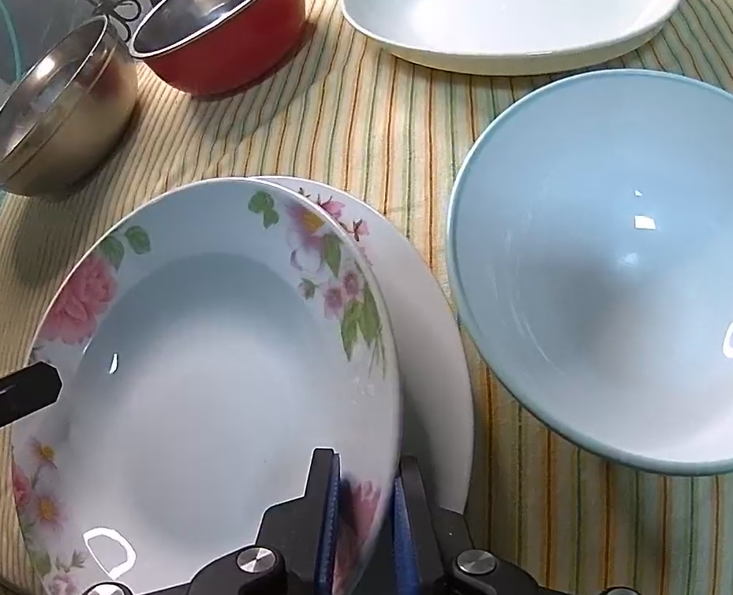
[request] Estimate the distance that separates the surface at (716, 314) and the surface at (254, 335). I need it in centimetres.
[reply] About 15.6 cm
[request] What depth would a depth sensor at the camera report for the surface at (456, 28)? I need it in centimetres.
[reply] About 22.7 cm
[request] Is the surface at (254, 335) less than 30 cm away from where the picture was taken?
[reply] Yes
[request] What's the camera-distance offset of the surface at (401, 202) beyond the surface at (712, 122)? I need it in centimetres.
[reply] About 8.6 cm
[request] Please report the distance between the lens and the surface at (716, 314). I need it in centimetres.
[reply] About 11.5 cm
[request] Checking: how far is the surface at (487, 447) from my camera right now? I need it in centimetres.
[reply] About 14.1 cm
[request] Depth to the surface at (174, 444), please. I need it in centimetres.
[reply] About 17.7 cm
